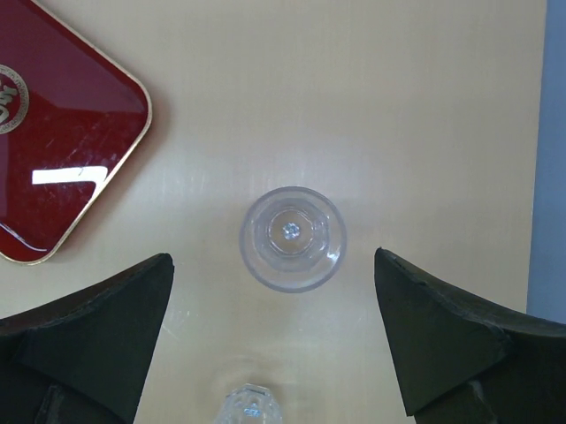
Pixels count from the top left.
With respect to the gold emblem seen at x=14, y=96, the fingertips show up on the right side of the frame.
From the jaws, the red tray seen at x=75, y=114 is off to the left as seen in the photo.
